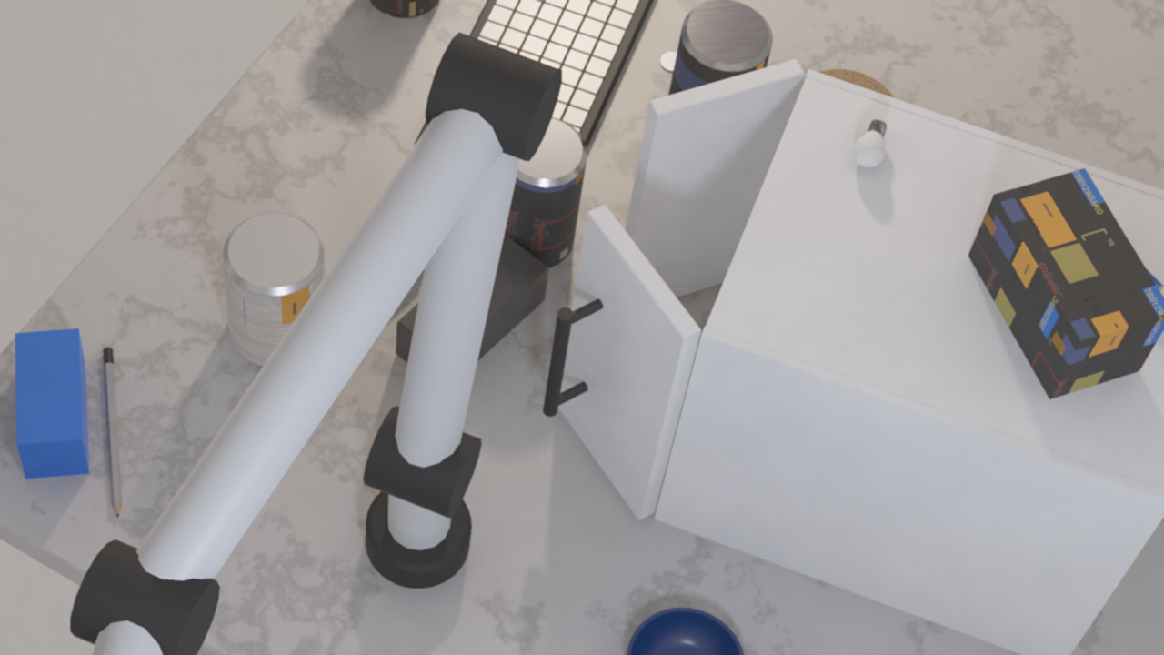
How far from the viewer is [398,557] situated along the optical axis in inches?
62.89

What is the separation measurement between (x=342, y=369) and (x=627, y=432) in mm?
381

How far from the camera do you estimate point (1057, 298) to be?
4.606 feet

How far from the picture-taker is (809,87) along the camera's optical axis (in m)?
1.570

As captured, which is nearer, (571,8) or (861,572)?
(861,572)

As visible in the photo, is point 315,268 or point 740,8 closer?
point 315,268

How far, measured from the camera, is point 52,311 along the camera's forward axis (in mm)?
1721

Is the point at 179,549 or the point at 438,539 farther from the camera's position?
the point at 438,539

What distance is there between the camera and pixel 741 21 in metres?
1.795

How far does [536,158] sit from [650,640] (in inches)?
14.64

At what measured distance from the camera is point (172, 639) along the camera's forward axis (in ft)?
4.028

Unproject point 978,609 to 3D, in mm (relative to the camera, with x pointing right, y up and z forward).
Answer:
(286, -204, 1610)

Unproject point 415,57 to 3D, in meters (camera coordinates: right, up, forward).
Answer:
(-0.141, 0.228, 1.885)

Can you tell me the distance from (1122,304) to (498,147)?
0.412 metres

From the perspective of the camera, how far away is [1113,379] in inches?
57.58

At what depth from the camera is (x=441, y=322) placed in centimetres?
141.6

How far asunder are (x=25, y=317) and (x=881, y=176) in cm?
128.8

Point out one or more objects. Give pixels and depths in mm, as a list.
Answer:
- box (1068, 283): 1411 mm
- pencil (113, 429): 1663 mm
